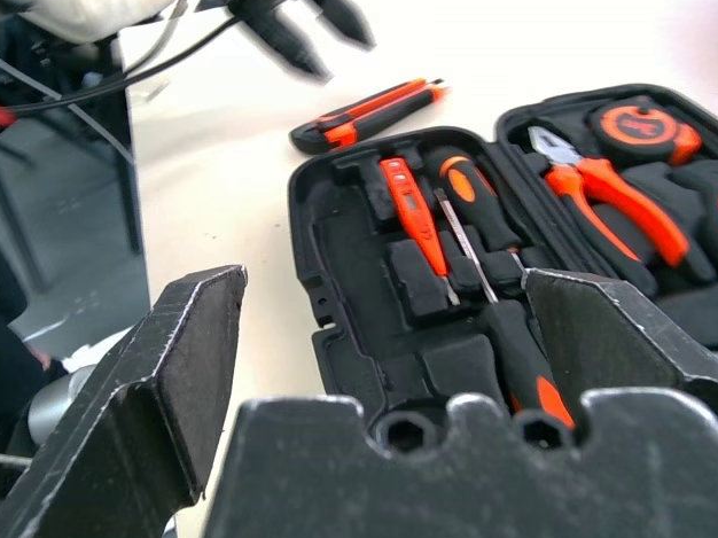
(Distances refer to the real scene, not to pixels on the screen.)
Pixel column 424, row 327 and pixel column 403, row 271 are 34 millimeters apart.
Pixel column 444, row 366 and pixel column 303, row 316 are 96 millimeters apart.
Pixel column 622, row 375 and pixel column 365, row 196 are 248 millimeters apart.
